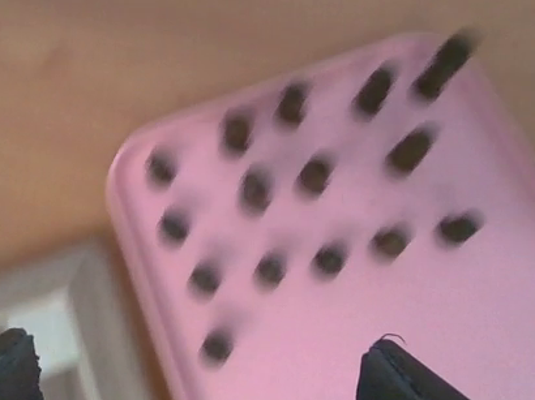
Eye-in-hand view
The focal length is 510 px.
Lining my fingers up with the pink tray at pixel (505, 312) takes a sideways move of 156 mm right.
Along the camera's viewing axis, the pink tray at pixel (505, 312) is 262 mm out.
